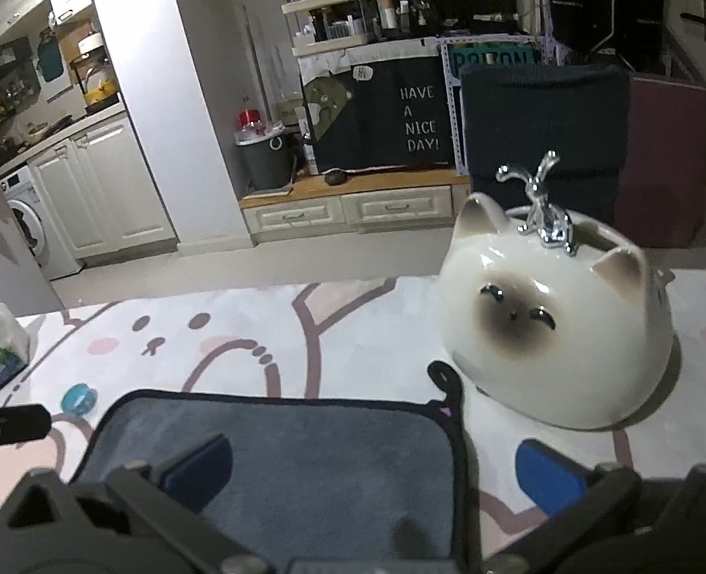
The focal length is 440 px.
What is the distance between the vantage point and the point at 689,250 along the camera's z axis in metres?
1.52

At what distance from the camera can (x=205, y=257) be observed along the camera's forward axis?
2230 millimetres

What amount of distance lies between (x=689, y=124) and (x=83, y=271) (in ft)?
10.90

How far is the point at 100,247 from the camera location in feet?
7.93

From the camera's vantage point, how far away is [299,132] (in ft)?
6.71

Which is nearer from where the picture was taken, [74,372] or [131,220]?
[74,372]

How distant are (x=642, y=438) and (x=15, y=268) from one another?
1.31 meters

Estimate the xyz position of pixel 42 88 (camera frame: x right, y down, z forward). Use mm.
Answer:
(-2141, -1449, 2261)

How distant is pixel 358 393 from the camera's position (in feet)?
1.04

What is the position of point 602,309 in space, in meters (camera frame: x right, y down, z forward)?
(0.134, 0.009, 0.211)

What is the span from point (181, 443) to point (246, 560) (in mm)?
276

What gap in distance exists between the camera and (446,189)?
185.8 cm

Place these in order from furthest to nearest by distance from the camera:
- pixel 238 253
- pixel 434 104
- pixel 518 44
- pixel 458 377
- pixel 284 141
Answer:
pixel 238 253 → pixel 284 141 → pixel 434 104 → pixel 518 44 → pixel 458 377

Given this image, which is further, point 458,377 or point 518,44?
point 518,44

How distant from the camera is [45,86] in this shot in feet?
7.39

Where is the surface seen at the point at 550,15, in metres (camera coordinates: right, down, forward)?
(0.709, -1.047, 1.299)

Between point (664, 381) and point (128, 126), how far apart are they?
231.3 cm

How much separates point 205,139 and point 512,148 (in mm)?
1491

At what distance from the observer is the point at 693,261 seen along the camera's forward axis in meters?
1.45

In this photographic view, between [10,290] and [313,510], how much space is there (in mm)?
1105

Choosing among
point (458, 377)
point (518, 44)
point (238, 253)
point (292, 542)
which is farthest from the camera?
point (238, 253)

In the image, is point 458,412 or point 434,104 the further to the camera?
point 434,104

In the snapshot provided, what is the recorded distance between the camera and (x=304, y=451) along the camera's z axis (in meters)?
0.28
